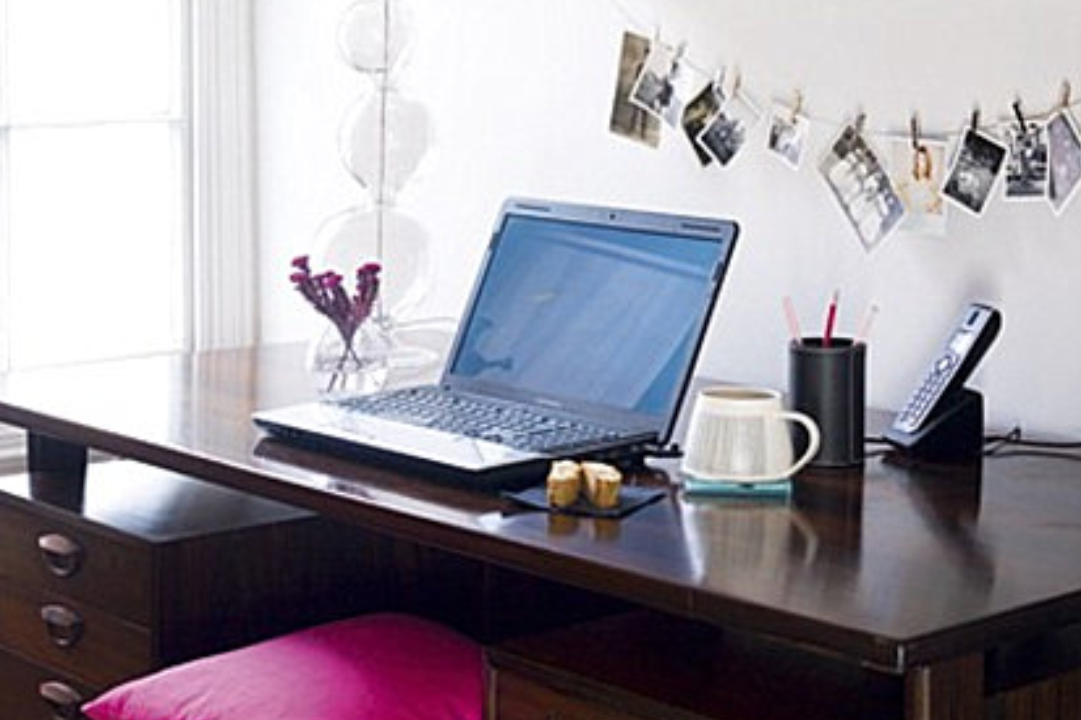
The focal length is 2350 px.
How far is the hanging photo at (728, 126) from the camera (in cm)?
292.8
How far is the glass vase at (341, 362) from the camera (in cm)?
295.3
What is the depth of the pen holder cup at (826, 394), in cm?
238.9
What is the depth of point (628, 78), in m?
3.064
